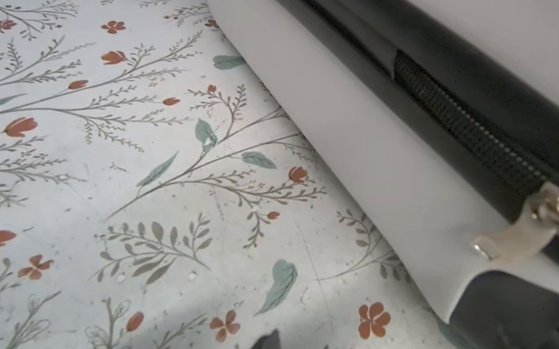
- Depth reading at point (459, 156)? No need to be exact. Spell it out.
- Eleven centimetres.
- How far away does point (400, 180) sit from the point where this was shot? No need to be exact. Spell it out.
- Sixteen centimetres.
- Quick sanity check: point (437, 106) more than 20 centimetres out from the camera?
- Nope.
- Depth-wise, how much farther is point (454, 235) than point (446, 149)? No need to be exact. Spell it out.
- Two centimetres.
- What's the range from the camera to point (140, 9)? No need to be exact. Spell it out.
- Thirty-six centimetres.
- What's the distance to point (159, 24) from the camera position? No need to be exact. Spell it out.
- Thirty-five centimetres.
